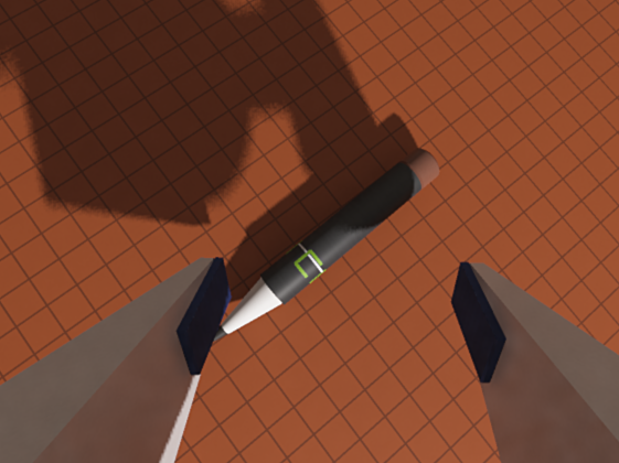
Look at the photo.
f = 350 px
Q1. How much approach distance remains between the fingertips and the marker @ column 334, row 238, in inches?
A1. 0.7 in

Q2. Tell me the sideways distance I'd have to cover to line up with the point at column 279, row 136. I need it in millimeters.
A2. Left: 24 mm

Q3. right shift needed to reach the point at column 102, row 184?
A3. Nope

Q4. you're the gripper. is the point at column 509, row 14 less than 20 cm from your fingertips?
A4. Yep

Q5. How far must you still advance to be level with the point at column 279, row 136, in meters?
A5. 0.052 m

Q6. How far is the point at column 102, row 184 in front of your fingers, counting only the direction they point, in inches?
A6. 1.3 in

